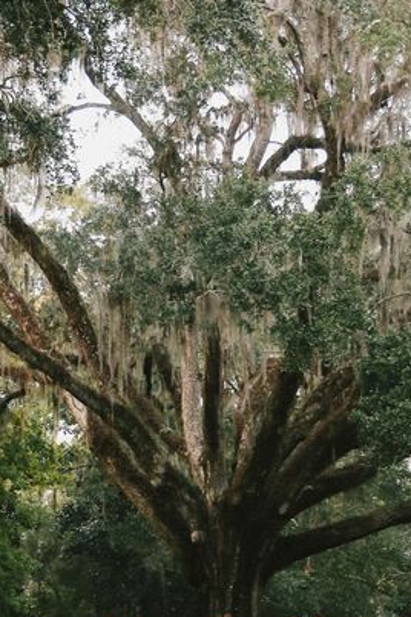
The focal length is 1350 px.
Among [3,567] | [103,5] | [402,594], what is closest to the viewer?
[103,5]

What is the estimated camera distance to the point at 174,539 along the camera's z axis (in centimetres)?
2040

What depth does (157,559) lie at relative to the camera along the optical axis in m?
27.5

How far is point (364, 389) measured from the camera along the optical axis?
16896 millimetres

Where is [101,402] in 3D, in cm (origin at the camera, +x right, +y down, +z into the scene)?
(-145, 132, 1898)

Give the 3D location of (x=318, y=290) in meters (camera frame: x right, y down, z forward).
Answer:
(1.35, -0.21, 16.11)

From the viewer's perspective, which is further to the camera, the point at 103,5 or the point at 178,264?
the point at 178,264

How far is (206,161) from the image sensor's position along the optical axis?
62.6ft

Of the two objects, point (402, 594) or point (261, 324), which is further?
point (402, 594)

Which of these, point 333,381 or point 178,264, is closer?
point 178,264

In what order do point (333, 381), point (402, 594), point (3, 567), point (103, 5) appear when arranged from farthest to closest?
point (402, 594)
point (3, 567)
point (333, 381)
point (103, 5)

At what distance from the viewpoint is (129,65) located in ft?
42.3

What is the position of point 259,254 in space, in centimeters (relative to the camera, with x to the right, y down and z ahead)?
(64, -64, 1580)

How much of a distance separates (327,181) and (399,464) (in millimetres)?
3858

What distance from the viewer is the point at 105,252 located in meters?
18.0

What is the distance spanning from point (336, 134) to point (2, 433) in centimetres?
985

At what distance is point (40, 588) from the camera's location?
3083 cm

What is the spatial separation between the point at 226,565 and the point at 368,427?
15.5 feet

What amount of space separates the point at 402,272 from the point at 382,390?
1952mm

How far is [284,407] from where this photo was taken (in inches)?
770

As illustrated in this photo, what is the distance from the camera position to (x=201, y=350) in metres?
21.2

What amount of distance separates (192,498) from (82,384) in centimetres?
270

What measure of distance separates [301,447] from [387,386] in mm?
3814
